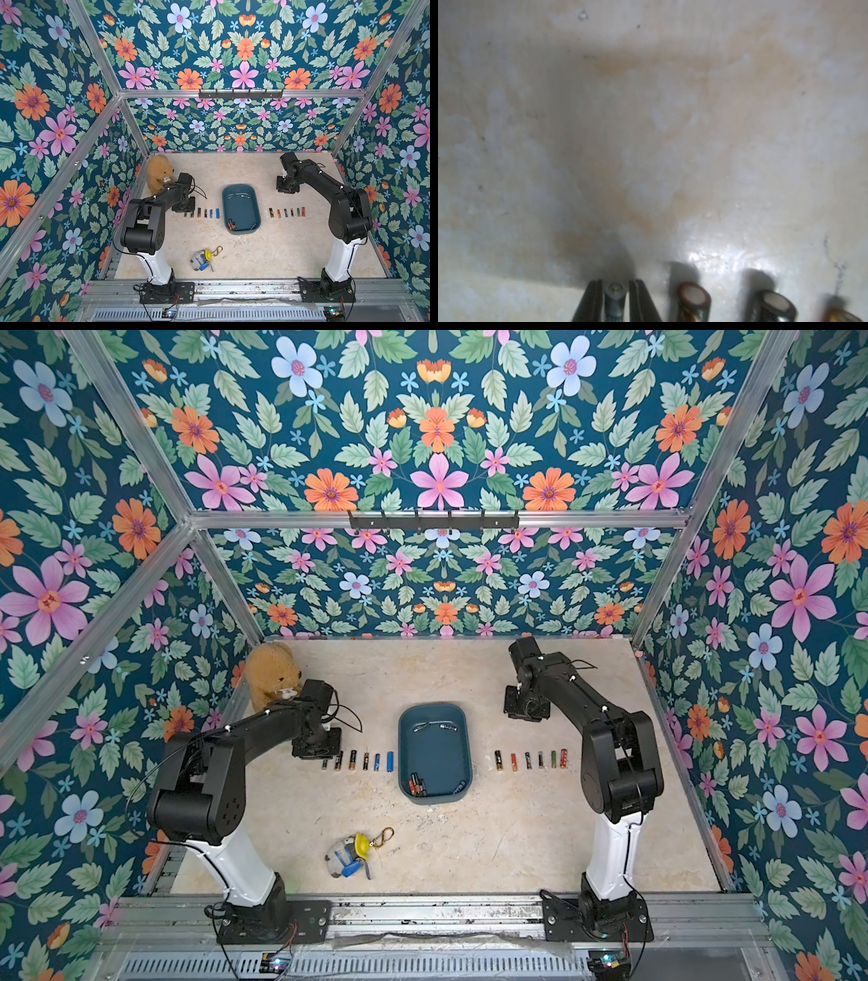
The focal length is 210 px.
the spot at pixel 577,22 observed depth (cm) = 7
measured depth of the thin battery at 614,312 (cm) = 9
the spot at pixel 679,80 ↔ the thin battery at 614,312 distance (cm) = 9
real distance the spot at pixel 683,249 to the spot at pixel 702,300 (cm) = 2
